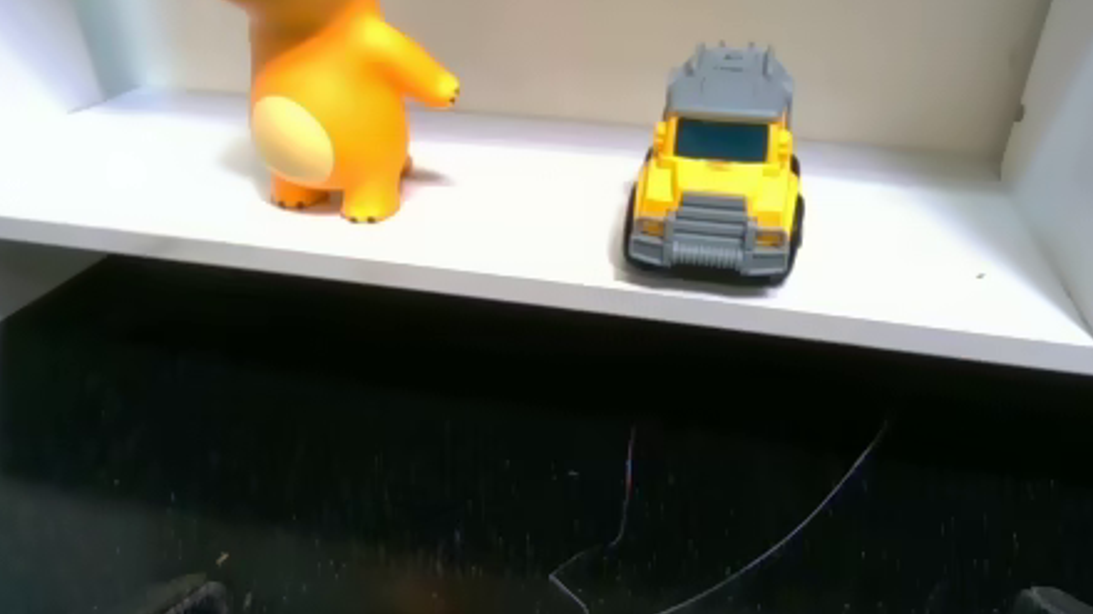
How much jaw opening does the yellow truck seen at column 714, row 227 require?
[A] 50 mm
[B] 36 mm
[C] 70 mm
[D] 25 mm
[A] 50 mm
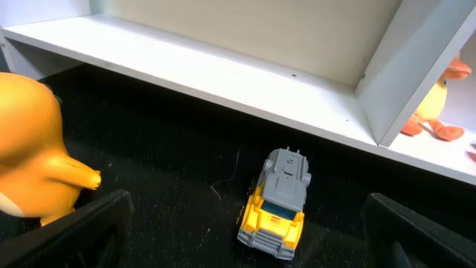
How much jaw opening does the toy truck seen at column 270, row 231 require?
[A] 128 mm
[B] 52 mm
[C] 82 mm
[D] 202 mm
[B] 52 mm
